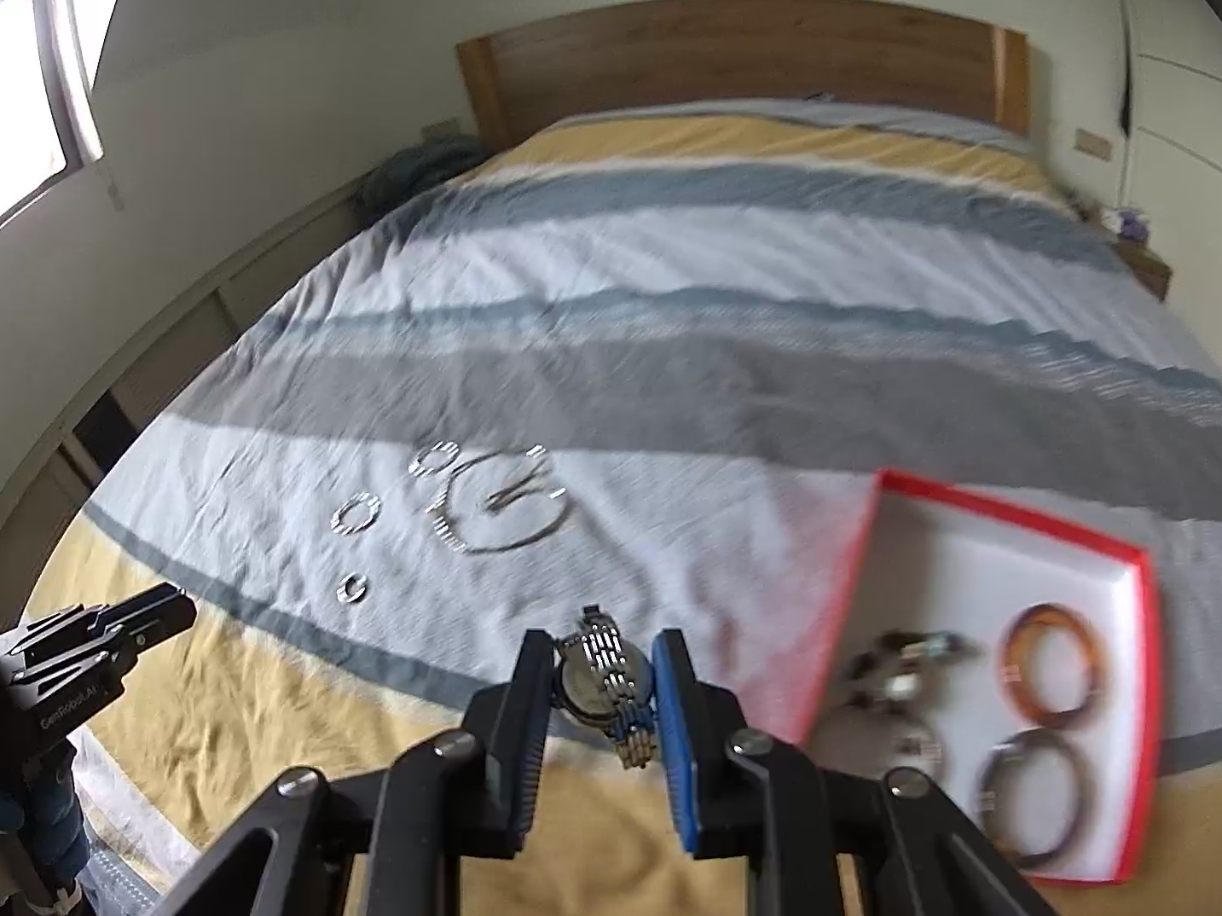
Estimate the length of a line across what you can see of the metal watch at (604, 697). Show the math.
Actual span ≈ 2.1 cm
Edge pixels: (581, 723), (643, 656)
Span in the image = √((643 − 581)² + (723 − 656)²) = 91 px
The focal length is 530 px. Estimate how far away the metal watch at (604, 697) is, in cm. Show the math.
Depth = focal length × actual span ÷ span in the image = 530 × 2.1 ÷ 91 = 12.2 cm
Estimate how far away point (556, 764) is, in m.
0.237
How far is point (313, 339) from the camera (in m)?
0.660
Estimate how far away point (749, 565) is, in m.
0.297
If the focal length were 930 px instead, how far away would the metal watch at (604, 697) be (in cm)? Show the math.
Depth = focal length × actual span ÷ span in the image = 930 × 2.1 ÷ 91 = 21.5 cm
